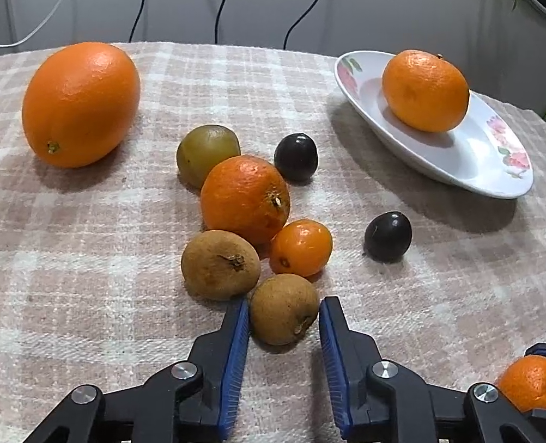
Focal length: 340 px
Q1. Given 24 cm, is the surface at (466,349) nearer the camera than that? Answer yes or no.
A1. yes

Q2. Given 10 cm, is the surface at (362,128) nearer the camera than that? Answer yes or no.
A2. no

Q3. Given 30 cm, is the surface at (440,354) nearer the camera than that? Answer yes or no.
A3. yes

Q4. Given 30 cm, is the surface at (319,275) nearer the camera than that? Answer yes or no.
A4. yes

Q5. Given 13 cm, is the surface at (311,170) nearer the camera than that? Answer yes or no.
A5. no

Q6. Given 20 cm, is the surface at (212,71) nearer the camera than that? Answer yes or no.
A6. no

